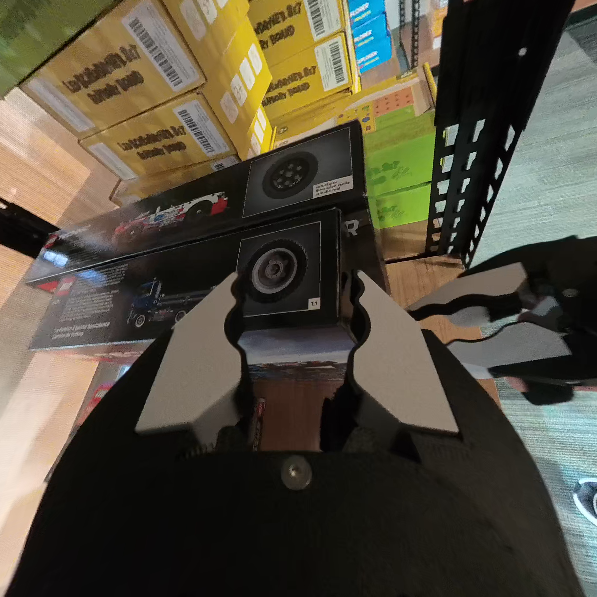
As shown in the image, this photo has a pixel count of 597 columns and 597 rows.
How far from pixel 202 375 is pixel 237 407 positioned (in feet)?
0.05

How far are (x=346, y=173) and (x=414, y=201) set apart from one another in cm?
27.9

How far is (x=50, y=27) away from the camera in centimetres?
23.7

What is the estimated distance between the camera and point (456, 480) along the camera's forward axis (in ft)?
0.17

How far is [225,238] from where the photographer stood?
176 mm

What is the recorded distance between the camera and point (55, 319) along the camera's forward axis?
0.23 metres

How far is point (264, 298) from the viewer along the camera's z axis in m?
0.14

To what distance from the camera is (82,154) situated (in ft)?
1.66

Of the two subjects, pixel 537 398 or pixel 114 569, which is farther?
pixel 537 398

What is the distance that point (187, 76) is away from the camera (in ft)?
0.83

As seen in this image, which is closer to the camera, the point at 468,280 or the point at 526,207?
the point at 468,280

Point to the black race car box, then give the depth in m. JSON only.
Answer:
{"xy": [181, 210], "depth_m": 0.214}

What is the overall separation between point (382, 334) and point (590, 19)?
7.879 feet

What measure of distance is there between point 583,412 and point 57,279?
121.6cm

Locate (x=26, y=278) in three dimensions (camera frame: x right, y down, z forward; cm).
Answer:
(-31.3, -2.3, 28.9)

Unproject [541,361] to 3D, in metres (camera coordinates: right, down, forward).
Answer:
(0.140, 0.037, 0.145)

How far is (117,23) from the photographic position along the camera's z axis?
0.23 m

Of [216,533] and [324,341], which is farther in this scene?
[324,341]
